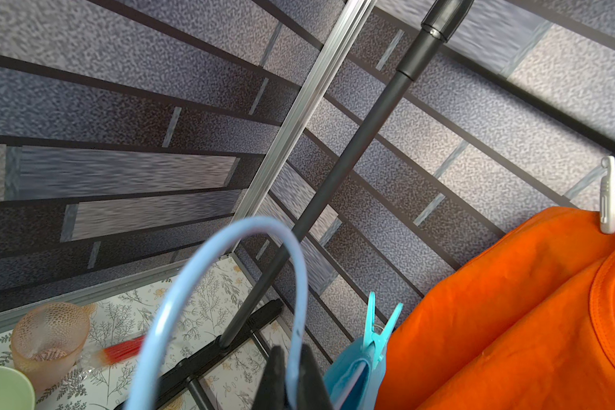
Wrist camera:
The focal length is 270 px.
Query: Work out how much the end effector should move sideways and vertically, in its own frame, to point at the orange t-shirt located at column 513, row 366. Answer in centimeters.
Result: Right by 24.3 cm, down by 18.9 cm
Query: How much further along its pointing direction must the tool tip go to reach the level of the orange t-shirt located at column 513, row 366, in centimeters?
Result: 12.2 cm
